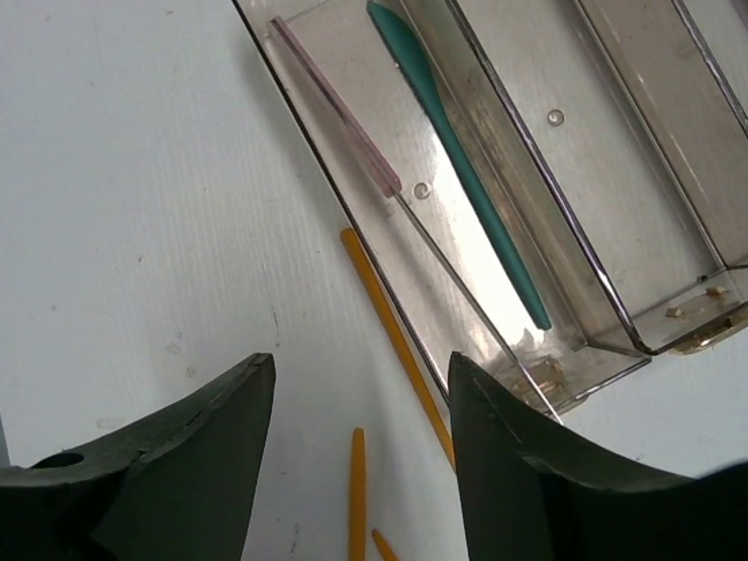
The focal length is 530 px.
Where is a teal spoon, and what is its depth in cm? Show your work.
Pixel: (403, 45)
Opposite edges: (382, 5), (551, 325)
Size in the image = sqrt((551 - 382)^2 + (325 - 5)^2) = 362 px
Actual size ≈ 18.5 cm
Depth = focal length * actual size / size in the image = 530 * 18.5 / 362 = 27.1 cm
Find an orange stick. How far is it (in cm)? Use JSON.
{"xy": [361, 264], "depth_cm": 27.2}
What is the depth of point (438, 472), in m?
0.272
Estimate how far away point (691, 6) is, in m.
0.268
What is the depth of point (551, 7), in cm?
27.0
